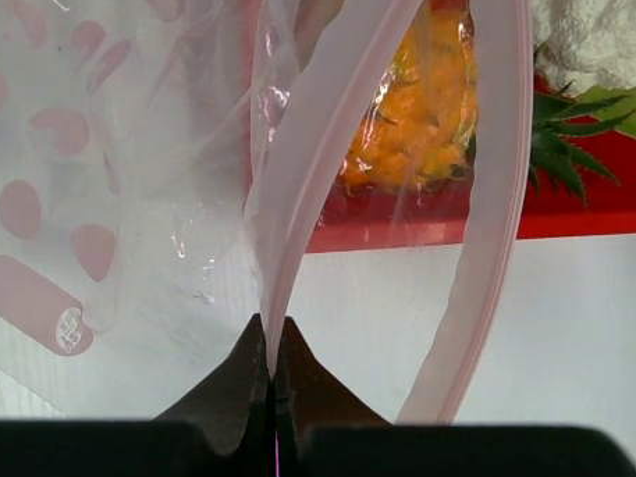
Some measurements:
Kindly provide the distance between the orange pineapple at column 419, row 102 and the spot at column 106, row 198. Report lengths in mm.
171

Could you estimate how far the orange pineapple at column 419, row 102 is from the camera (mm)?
260

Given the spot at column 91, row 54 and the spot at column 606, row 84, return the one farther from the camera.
spot at column 606, row 84

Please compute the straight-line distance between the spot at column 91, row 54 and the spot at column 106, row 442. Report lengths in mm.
286

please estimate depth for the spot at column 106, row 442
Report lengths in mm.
32

